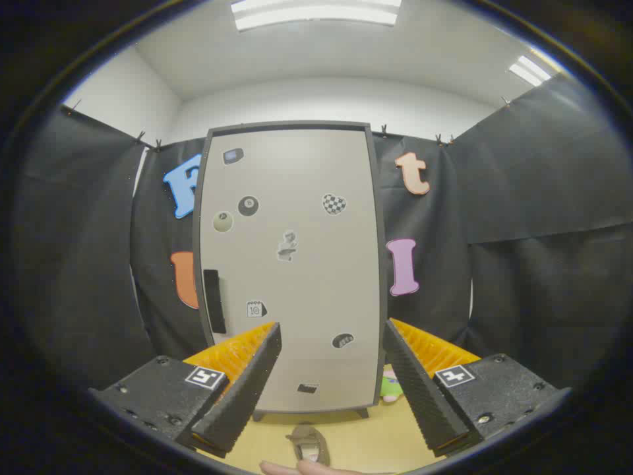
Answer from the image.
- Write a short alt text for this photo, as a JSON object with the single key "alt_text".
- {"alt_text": "Fisheye view past two gripper fingers of a pale cabinet with stickers on its door, in front of dark curtains with colourful letters."}
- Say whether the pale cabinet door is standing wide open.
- No, it looks closed.
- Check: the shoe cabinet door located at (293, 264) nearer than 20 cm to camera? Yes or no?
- no
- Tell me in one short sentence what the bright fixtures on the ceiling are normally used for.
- They are used to light up the room.
